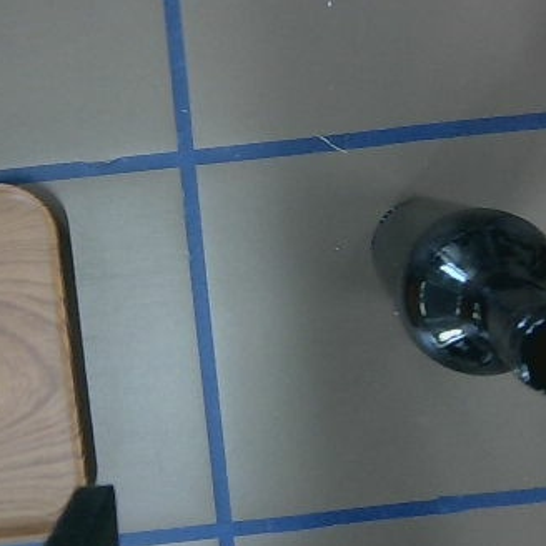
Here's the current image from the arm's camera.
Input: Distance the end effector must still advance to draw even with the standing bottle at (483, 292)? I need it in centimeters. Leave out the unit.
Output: 14.7
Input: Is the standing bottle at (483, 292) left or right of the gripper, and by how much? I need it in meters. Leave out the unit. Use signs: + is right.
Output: 0.065
